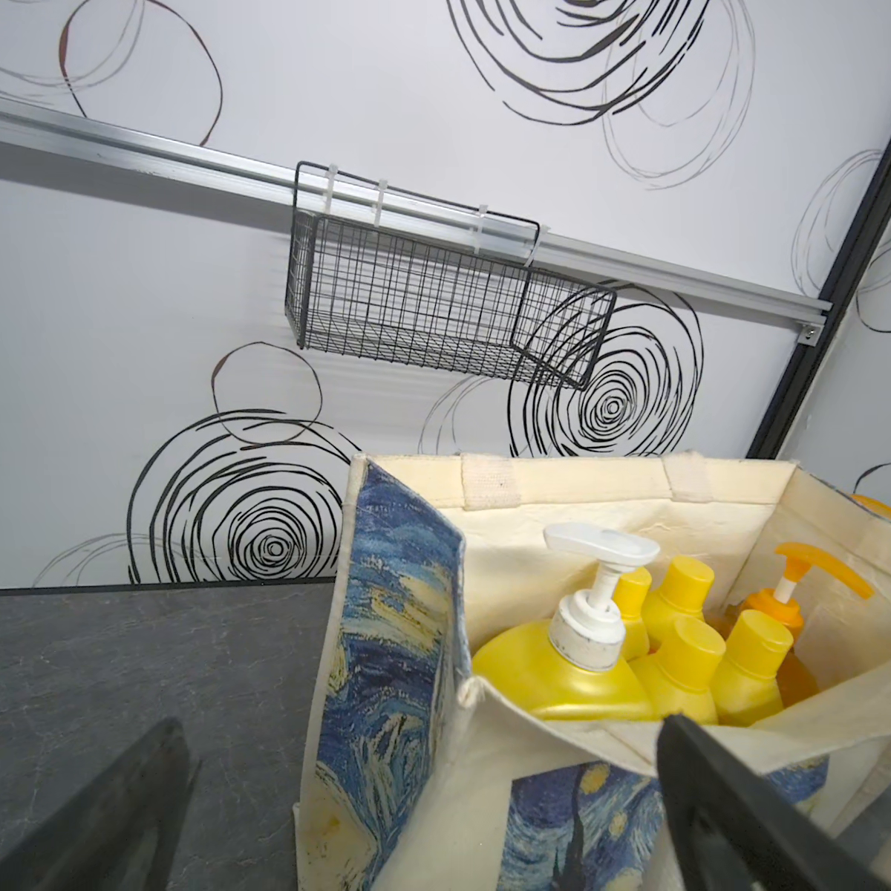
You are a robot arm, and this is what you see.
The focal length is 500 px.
left or right for the white pump near (x=586, y=632)
Reply in plain English.
=> Confirmed: right.
Along the approach vector, what's the offset from the TCP to the white pump near (x=586, y=632) (cm)? A rough figure will do. Reply in plain English.
=> It's 12 cm.
